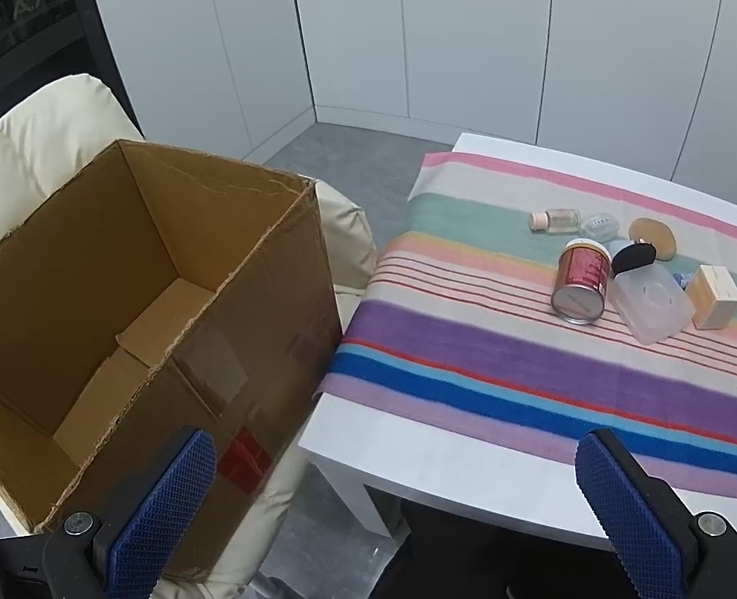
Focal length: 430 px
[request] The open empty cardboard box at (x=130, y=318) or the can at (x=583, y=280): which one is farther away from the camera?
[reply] the open empty cardboard box
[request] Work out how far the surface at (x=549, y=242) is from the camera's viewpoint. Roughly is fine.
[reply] 47 cm
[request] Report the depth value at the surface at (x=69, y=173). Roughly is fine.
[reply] 49 cm
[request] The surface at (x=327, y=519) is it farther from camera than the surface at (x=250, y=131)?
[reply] no
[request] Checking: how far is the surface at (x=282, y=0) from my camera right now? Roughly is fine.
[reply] 124 cm
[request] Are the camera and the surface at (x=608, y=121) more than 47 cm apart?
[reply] yes
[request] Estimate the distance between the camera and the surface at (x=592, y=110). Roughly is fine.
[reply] 109 cm
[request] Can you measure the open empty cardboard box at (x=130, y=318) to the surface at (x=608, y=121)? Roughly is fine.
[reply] 132 cm
